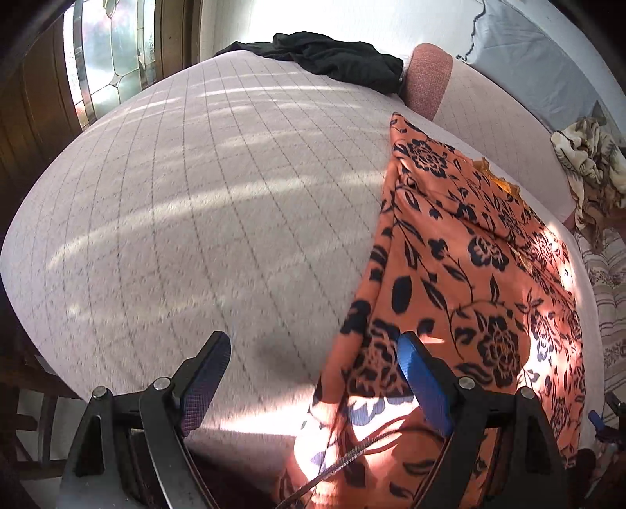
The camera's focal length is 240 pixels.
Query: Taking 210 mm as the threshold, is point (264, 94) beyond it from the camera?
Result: yes
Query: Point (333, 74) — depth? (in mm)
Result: approximately 396 mm
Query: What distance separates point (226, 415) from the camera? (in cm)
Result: approximately 10.9 cm
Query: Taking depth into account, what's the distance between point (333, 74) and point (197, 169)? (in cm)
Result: approximately 41.4 cm
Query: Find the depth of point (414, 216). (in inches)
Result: approximately 8.4 in
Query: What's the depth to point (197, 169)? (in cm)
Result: approximately 19.4 cm
